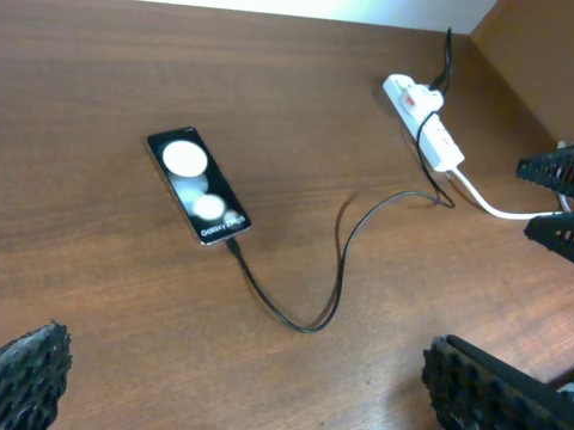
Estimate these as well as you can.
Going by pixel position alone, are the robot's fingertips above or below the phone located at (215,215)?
Below
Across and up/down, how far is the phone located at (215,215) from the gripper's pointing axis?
Left: 47 mm; down: 133 mm
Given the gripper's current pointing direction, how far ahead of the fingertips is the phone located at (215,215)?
349 mm
